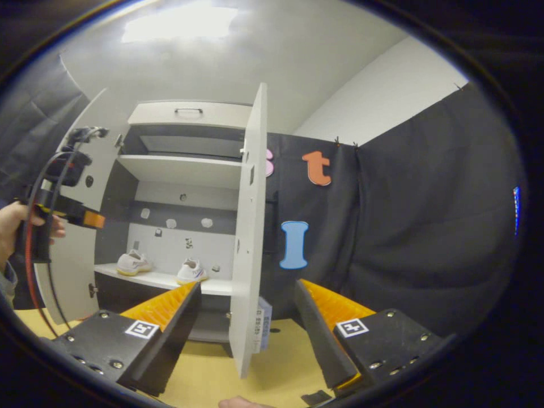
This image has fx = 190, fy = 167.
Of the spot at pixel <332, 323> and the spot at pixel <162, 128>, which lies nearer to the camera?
spot at pixel <332, 323>
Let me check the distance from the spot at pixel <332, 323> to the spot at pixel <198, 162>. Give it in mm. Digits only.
638
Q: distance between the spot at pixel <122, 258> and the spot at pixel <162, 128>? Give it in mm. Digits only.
586
